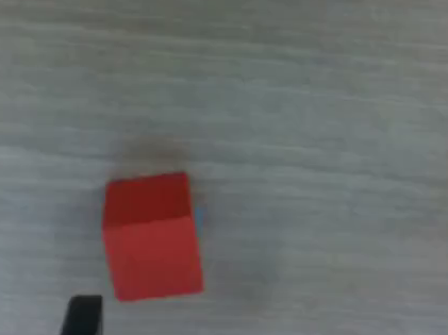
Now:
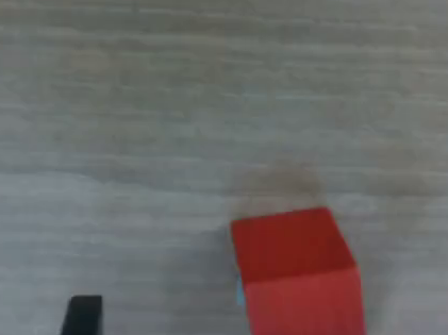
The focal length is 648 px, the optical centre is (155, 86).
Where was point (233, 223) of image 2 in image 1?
[107, 183]
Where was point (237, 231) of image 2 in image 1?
[109, 189]
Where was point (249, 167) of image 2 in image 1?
[121, 137]
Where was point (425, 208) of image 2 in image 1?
[265, 175]
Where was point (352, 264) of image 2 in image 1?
[189, 214]
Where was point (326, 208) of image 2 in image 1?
[183, 173]
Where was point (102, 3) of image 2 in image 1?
out of view
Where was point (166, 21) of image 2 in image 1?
[50, 14]
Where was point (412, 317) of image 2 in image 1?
[260, 267]
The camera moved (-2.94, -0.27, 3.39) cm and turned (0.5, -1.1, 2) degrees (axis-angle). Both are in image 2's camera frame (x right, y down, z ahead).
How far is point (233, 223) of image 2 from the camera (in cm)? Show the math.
In image 1: (107, 183)
Lens distortion: small
Without the rotation = (107, 183) rotated by (-0.5, 1.1, -2) degrees = (123, 190)
Shift in x = 123 - 233 = -110 px
Pixels from centre = 123 - 155 = -32 px
Depth = (focal length × move right - pixels from centre × move ahead) / shift = (648 × (-2.94) - (-32) × 3.39) / (-110) = (-1905.12 - (-108.48)) / (-110) = -1796.64 / (-110) = 16.3 cm
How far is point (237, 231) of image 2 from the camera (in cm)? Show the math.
In image 1: (109, 189)
Lens distortion: small
Without the rotation = (109, 189) rotated by (-0.5, 1.1, -2) degrees = (125, 196)
Shift in x = 125 - 237 = -112 px
Pixels from centre = 125 - 155 = -30 px
Depth = (focal length × move right - pixels from centre × move ahead) / shift = (648 × (-2.94) - (-30) × 3.39) / (-112) = (-1905.12 - (-101.7)) / (-112) = -1803.42 / (-112) = 16.1 cm
